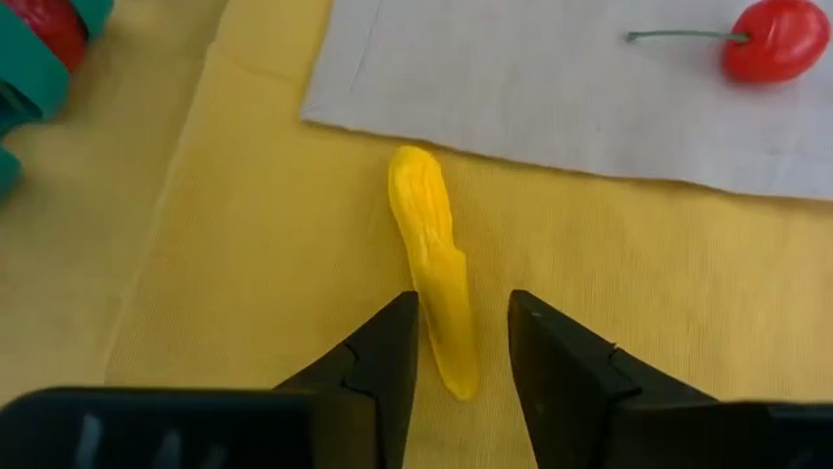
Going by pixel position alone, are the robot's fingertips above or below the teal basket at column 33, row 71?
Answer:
The robot's fingertips appear below the teal basket at column 33, row 71 in the image.
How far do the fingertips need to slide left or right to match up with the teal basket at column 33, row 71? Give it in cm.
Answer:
Around 10.5 cm to the left.
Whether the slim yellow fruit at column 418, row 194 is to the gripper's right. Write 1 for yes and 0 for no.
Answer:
0
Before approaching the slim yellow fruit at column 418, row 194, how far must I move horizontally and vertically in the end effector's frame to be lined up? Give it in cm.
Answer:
Go 1.1 cm to the left and 2.8 cm up.
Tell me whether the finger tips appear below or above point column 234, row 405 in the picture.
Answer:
In the picture, the finger tips are above point column 234, row 405.
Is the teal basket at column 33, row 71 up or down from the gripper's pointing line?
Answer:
To aim directly at the teal basket at column 33, row 71, the end effector must shift, in its own frame, up.
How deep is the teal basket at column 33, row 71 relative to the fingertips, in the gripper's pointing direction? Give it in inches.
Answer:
0.5 in from the fingertips.
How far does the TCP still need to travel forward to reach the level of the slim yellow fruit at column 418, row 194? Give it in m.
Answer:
Looks like 0.012 m.
